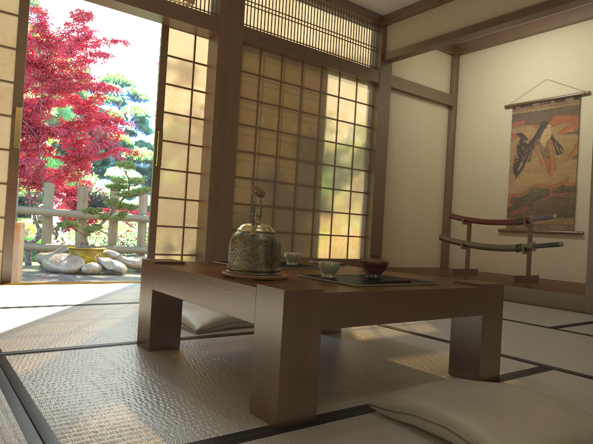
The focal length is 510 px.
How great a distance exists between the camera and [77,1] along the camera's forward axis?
9.88 metres

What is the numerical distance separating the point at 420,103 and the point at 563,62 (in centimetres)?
159

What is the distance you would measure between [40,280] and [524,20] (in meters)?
5.03

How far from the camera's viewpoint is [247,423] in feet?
4.32

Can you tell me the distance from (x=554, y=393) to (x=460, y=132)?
5295mm

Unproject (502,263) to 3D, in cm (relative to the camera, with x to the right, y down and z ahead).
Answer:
(242, 49, 602)

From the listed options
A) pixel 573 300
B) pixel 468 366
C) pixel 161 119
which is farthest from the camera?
pixel 161 119

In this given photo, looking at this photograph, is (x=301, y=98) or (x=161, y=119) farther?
(x=301, y=98)

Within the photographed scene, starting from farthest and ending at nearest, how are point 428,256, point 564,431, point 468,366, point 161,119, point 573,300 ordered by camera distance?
point 428,256
point 161,119
point 573,300
point 468,366
point 564,431

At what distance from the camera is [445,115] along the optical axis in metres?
6.64

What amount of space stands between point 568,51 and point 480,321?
4901 millimetres

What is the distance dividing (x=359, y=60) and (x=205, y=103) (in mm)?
1986

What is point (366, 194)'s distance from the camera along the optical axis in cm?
584

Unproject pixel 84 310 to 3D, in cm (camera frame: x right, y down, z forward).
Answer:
(-115, 48, 280)

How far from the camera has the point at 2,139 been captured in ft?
12.3

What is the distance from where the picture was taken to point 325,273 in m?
1.76

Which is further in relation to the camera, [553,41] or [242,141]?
[553,41]

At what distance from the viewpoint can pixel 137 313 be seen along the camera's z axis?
279 centimetres

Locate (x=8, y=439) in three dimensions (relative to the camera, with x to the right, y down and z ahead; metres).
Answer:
(-0.64, 0.48, 1.14)

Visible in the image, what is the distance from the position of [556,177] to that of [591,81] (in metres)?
1.04

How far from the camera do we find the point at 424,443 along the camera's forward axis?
49.3 inches

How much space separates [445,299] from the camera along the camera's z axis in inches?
66.4
